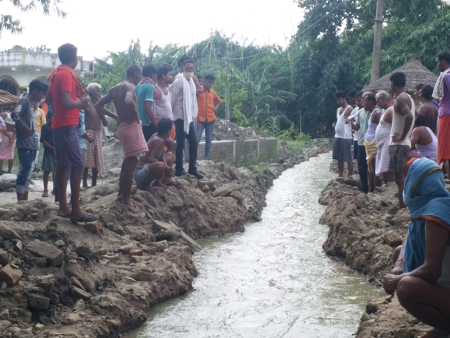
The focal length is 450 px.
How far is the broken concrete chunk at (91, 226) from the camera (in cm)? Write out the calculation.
Edges: (84, 226), (99, 226)
Actual size ≈ 16.0 cm
Apparent size = 99 - 84 = 15 px
Distance = focal length * actual size / apparent size = 450 * 16.0 / 15 = 480.0 cm
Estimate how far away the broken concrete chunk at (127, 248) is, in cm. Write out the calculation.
Edges: (118, 252), (134, 243)
Actual size ≈ 19.0 cm
Apparent size = sqrt((134 - 118)^2 + (252 - 243)^2) = 18 px
Distance = focal length * actual size / apparent size = 450 * 19.0 / 18 = 475.0 cm
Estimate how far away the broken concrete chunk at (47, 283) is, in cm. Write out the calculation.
Edges: (48, 274), (48, 295)
Actual size ≈ 16.4 cm
Apparent size = 295 - 274 = 21 px
Distance = focal length * actual size / apparent size = 450 * 16.4 / 21 = 351.4 cm
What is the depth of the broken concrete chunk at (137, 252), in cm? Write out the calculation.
Edges: (129, 252), (143, 252)
Actual size ≈ 14.9 cm
Apparent size = 143 - 129 = 14 px
Distance = focal length * actual size / apparent size = 450 * 14.9 / 14 = 478.9 cm
